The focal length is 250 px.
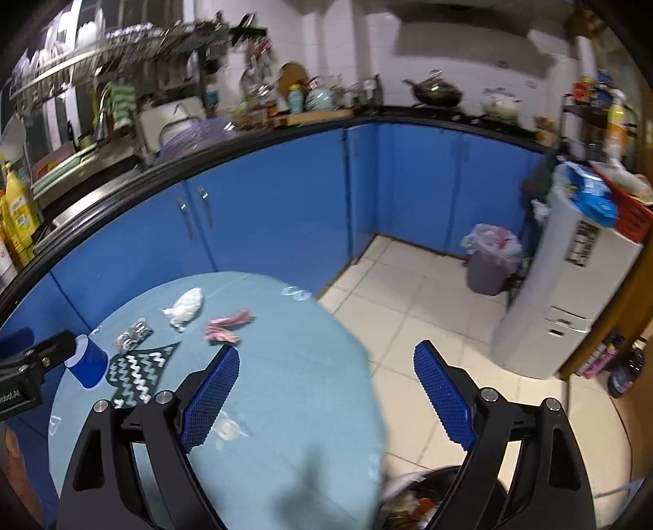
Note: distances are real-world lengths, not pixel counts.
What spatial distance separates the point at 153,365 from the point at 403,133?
1.364 metres

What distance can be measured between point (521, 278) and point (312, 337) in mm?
1256

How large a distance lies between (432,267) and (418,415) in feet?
2.808

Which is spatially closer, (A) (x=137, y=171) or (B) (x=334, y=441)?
(B) (x=334, y=441)

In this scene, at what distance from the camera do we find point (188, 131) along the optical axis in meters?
0.553

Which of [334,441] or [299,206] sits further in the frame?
[299,206]

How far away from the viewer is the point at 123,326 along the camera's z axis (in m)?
0.342

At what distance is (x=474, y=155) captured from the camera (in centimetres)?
96.1

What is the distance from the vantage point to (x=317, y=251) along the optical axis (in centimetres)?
106.6

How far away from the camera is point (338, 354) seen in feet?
0.940

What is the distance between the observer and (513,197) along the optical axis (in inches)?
37.35

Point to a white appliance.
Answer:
(567, 293)

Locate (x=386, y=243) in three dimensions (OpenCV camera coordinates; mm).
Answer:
(381, -213, 1554)

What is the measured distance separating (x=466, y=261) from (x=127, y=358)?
1.588 meters

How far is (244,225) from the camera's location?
68.5 cm

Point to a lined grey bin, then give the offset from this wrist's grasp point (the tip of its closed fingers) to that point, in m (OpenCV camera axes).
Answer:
[487, 261], offset (0.768, -0.109, 0.886)

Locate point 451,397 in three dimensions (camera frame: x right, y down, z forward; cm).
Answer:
(4.4, 4.2, 7.3)

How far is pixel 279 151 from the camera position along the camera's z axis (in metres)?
0.696

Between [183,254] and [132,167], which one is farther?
[132,167]

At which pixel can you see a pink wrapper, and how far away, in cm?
(221, 325), 31.8 cm

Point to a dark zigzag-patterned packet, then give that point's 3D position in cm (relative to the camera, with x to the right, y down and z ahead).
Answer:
(140, 369), at (-27.1, 13.5, 27.3)

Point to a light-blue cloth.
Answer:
(285, 387)

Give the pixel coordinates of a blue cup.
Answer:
(87, 360)
